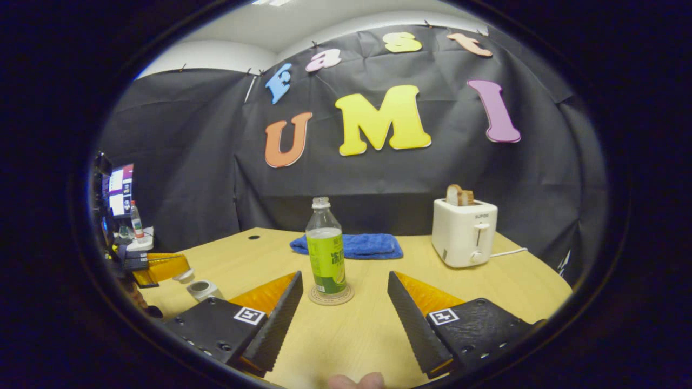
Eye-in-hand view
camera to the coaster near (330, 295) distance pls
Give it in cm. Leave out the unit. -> 27.0
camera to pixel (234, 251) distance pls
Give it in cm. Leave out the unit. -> 52.8
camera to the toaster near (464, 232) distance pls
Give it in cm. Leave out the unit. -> 30.4
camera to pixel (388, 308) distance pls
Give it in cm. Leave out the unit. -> 23.6
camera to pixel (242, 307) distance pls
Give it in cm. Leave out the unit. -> 6.4
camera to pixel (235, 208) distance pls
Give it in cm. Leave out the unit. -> 99.1
